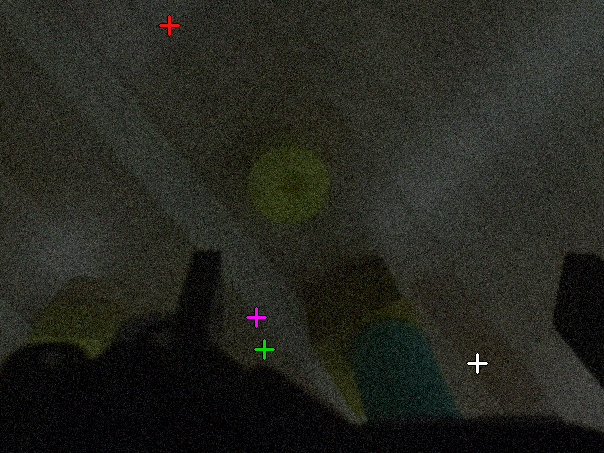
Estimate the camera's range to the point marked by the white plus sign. 36.7 centimetres
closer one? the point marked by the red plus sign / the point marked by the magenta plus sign the point marked by the red plus sign
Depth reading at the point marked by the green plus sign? 35.7 centimetres
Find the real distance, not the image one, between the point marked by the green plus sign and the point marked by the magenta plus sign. 2.2 centimetres
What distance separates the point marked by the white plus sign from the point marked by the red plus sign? 25.5 centimetres
